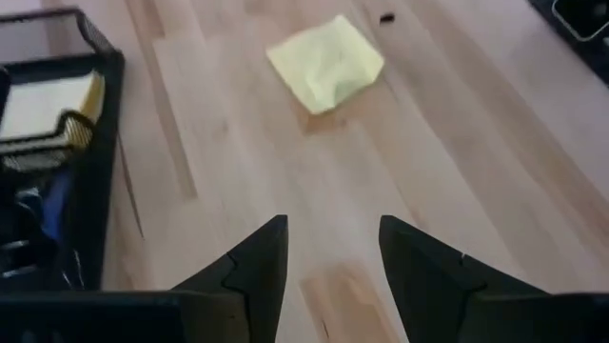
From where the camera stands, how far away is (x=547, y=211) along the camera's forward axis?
0.674 ft

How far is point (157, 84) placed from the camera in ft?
0.832

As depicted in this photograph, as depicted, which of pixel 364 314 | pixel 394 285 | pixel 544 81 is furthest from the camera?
pixel 544 81

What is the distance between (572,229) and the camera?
0.660 ft

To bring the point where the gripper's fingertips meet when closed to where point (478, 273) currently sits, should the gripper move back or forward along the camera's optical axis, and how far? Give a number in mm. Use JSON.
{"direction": "back", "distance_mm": 45}

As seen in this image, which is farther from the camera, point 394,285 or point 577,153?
point 577,153

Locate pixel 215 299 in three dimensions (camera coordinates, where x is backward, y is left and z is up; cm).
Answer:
(-4.4, 1.3, -1.8)

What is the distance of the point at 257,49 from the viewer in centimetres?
26.2

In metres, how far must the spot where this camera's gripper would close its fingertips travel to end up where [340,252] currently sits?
0.099

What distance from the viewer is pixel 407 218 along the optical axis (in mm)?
208

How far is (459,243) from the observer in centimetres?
20.1

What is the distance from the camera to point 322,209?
0.697 ft

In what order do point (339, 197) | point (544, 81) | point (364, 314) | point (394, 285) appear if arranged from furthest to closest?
point (544, 81) > point (339, 197) > point (364, 314) > point (394, 285)

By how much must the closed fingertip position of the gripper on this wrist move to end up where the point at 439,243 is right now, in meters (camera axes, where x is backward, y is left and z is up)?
(0.028, -0.025, 0.001)

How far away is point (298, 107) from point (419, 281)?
185 millimetres

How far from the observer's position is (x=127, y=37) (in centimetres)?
27.2

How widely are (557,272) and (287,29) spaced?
0.268 meters

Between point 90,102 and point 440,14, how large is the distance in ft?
0.967

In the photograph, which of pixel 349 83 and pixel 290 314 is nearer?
pixel 290 314

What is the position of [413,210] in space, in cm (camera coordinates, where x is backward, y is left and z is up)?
(-21.0, -7.2, -2.4)

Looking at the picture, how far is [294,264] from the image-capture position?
20.1 centimetres

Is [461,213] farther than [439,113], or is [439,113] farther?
[439,113]

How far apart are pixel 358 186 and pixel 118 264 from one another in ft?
0.562

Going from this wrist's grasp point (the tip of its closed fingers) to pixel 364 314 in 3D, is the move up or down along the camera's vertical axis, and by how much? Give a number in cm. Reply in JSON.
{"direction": "down", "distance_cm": 6.7}

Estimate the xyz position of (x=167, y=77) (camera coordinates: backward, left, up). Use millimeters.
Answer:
(-255, 116, 81)

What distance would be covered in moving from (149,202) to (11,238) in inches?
3.02

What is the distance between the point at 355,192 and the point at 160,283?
143mm
